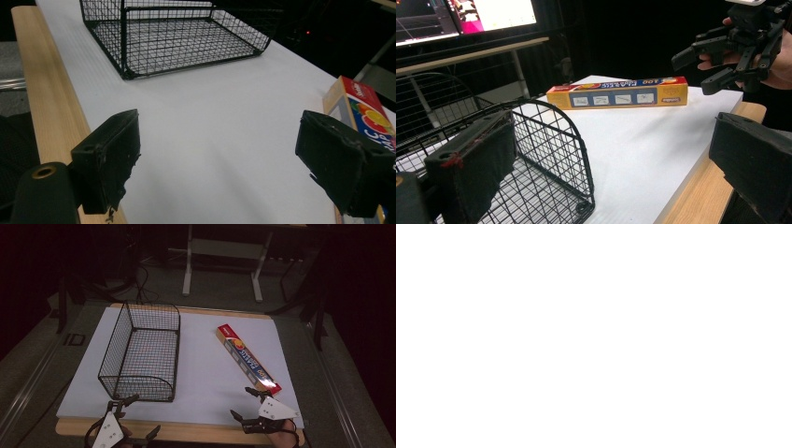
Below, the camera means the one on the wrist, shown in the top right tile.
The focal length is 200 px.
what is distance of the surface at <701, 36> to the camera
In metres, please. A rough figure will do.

0.34m

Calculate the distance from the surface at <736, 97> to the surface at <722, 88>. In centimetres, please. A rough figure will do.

24cm

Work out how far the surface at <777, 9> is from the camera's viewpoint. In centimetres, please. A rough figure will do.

25cm

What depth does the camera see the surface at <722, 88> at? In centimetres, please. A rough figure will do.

27cm

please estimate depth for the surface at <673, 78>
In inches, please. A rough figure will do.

19in

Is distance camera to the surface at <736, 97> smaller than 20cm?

Nope

